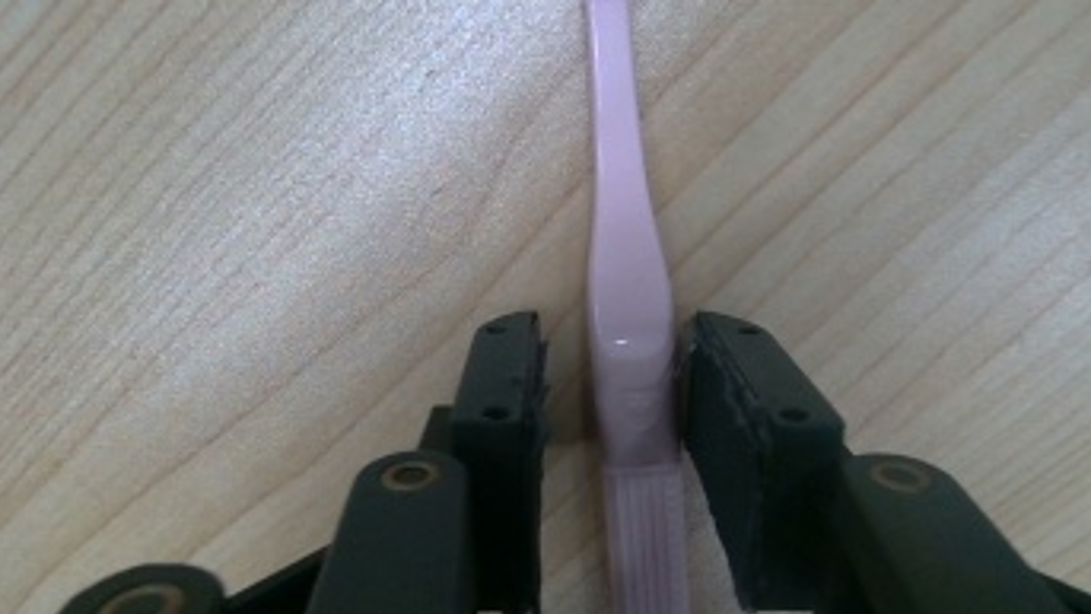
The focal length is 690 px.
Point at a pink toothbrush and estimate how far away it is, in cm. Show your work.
Pixel: (631, 278)
Edges: (596, 384), (672, 379)
Span in the image = √((672 − 596)² + (384 − 379)²) = 76 px
Actual span ≈ 1.0 cm
Distance = focal length × actual span / span in the image = 690 × 1.0 / 76 = 9.1 cm
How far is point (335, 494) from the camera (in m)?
0.115
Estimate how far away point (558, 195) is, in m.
0.103
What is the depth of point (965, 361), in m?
0.111
